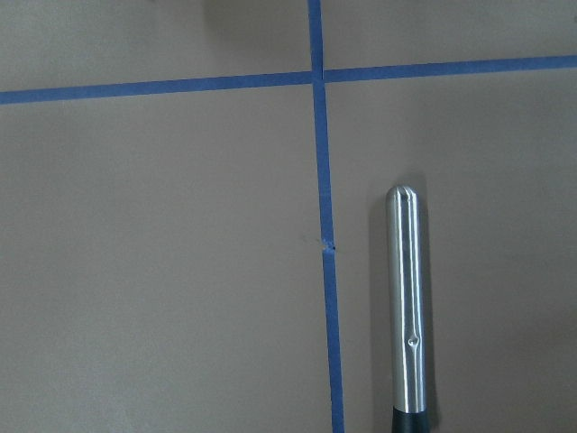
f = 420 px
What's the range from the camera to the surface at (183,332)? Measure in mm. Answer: Approximately 346 mm
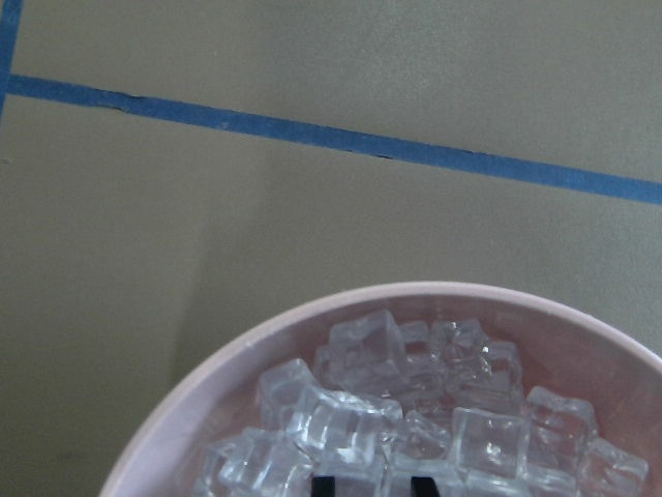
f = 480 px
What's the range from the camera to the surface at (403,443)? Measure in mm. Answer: Approximately 173 mm
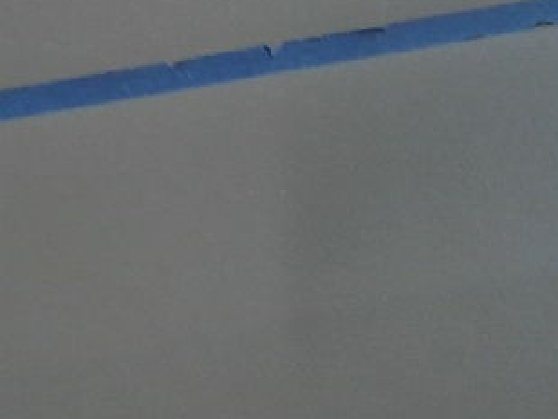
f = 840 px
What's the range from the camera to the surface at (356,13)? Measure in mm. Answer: Approximately 274 mm
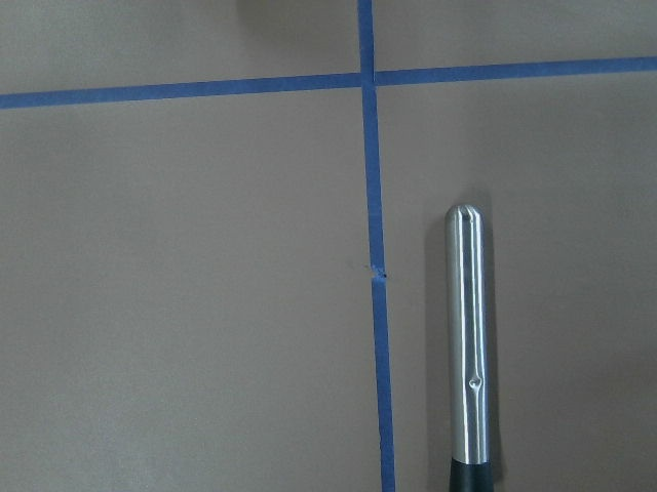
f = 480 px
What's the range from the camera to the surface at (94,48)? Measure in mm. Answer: Approximately 333 mm
